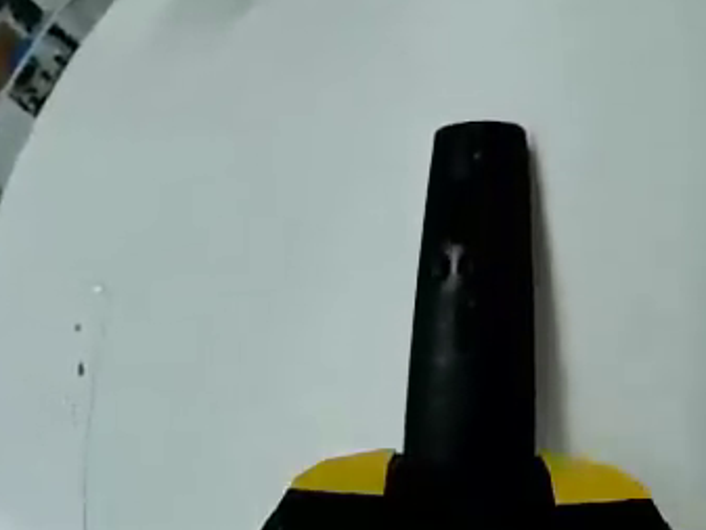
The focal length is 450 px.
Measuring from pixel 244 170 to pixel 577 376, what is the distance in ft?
0.657

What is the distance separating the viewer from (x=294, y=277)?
7.95 inches

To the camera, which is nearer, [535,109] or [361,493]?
[361,493]

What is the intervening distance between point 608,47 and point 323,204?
15.6cm

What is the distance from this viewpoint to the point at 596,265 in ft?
0.457

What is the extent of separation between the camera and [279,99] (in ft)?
0.838

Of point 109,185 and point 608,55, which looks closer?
point 608,55

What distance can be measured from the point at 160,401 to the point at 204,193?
4.79 inches

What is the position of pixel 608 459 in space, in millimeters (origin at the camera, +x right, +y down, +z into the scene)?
(79, 67, 117)

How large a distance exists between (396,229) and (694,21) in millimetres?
181

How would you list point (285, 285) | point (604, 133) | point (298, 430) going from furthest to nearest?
point (285, 285), point (298, 430), point (604, 133)

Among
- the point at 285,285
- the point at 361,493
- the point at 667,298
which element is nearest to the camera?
the point at 361,493

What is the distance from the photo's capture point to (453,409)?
113mm

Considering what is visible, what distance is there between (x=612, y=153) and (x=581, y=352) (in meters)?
0.080

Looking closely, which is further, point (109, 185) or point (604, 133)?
point (109, 185)

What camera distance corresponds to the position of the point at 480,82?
0.621ft

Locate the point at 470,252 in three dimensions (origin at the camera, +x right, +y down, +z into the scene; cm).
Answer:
(3.5, -0.4, 12.7)

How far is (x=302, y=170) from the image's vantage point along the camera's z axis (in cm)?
22.2

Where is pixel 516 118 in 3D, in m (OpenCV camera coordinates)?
(0.069, -0.064, 0.174)

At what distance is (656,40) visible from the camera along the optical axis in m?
0.152

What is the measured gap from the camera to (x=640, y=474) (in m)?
0.110

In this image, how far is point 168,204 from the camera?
0.901 feet

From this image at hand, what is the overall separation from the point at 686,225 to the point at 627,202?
0.97 inches
